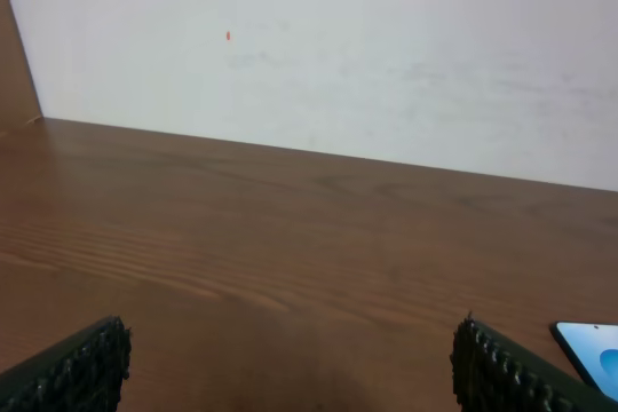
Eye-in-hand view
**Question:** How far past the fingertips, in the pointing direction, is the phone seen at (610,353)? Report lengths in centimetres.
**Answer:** ~14.4 cm.

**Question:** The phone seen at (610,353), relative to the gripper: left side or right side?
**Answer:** Right.

